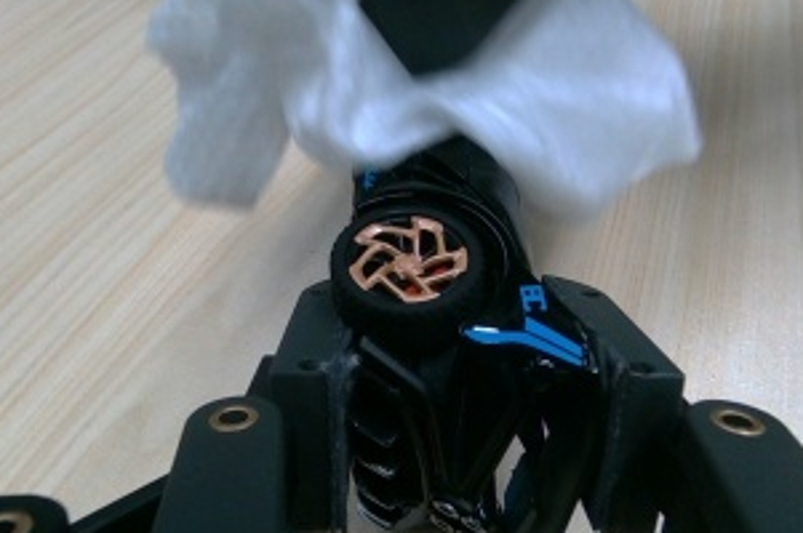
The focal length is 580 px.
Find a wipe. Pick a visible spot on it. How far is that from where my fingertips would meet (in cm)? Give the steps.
Where the fingertips would meet: at (450, 318), depth ≈ 11.2 cm
Wipe: at (569, 97), depth ≈ 9.8 cm
Forward = object depth - fingertip depth = 9.8 - 11.2 = -1.4 cm
Right of the fingertips ≈ 1.9 cm
Down from the fingertips ≈ -3.9 cm
Total distance = √(forward² + right² + down²) = √((-1.4)² + 1.9² + (-3.9)²) = 4.6 cm
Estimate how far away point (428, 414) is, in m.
0.07
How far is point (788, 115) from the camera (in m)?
0.20
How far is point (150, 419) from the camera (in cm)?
14.3
